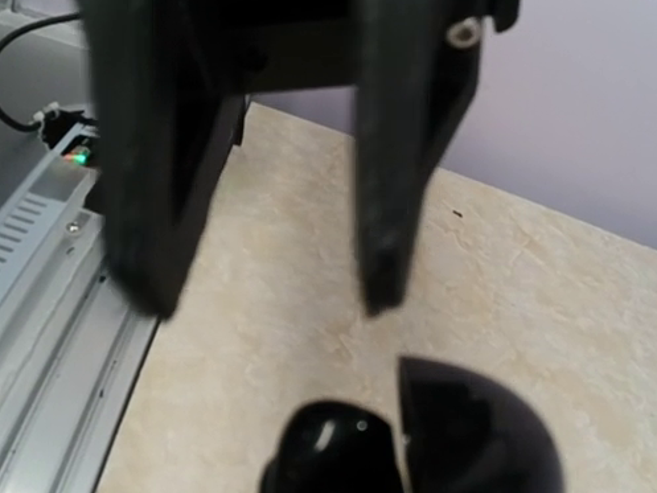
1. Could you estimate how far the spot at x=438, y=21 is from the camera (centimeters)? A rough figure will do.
9 centimeters
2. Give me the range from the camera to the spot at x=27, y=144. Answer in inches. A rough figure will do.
20 inches
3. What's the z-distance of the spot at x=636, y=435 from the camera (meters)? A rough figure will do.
0.48 meters
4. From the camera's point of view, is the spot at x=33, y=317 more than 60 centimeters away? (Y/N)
N
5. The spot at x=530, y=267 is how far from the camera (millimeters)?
617 millimeters
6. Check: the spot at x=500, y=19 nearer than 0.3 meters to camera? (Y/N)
Y
